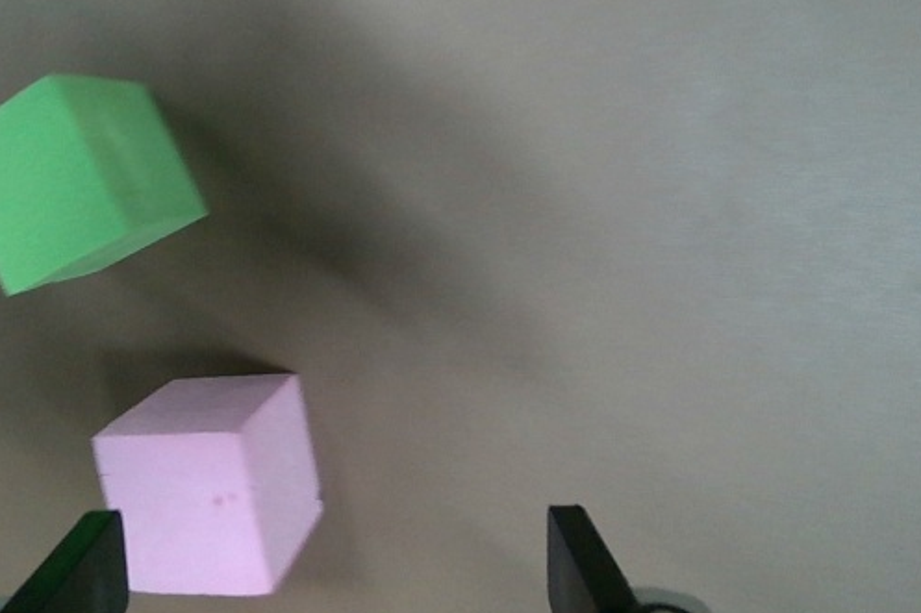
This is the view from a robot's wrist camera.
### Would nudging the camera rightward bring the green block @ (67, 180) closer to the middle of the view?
No

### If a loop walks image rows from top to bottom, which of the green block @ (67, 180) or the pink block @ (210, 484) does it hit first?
The green block

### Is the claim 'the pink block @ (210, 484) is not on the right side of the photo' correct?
Yes

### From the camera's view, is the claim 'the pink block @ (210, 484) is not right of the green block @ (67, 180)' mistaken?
Yes

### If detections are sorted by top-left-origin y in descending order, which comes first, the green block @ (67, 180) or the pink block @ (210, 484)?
The pink block

